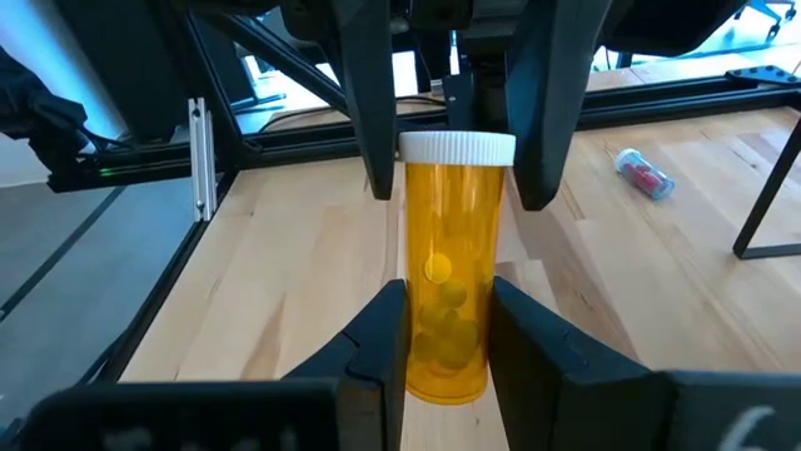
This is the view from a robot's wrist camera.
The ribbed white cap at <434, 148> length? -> Roughly 0.025 meters
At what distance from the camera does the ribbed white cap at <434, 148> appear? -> Roughly 0.087 meters
